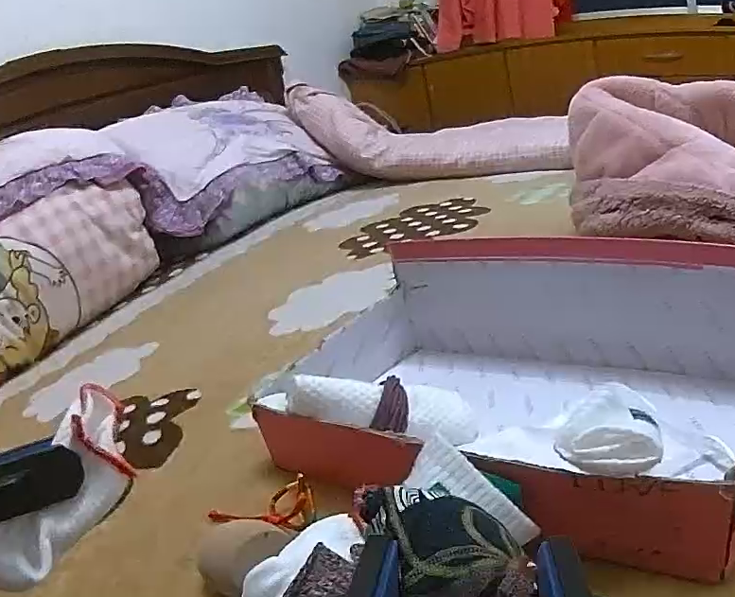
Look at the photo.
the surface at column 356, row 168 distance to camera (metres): 1.36
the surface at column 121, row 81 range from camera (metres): 1.66
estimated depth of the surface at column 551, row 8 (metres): 2.27
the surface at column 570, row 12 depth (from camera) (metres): 2.46
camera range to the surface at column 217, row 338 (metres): 0.67
